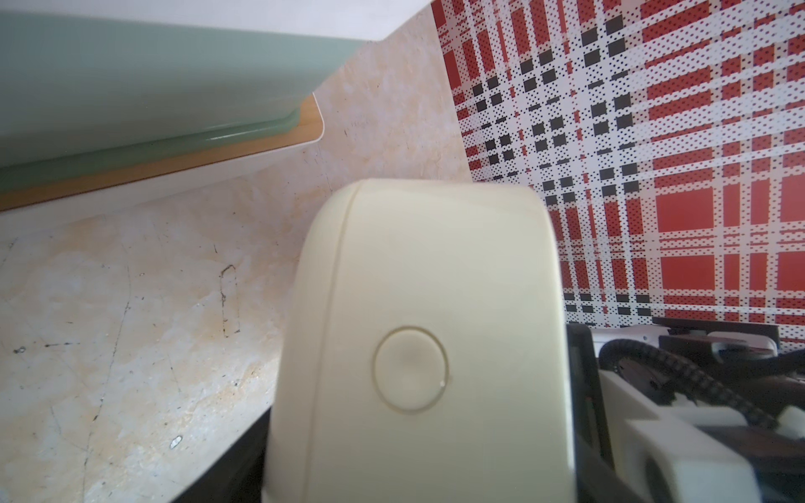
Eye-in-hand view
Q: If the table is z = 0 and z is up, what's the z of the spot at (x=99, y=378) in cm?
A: 0
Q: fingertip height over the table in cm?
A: 21
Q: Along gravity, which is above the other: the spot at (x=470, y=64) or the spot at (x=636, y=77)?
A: spot at (x=636, y=77)
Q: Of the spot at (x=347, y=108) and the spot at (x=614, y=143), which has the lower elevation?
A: spot at (x=347, y=108)
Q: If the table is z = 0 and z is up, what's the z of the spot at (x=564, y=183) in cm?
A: 16
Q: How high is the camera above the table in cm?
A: 28
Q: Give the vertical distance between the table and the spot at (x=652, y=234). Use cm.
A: 29
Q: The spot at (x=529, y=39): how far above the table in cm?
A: 14
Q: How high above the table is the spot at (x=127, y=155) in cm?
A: 10
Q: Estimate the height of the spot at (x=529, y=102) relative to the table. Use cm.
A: 12
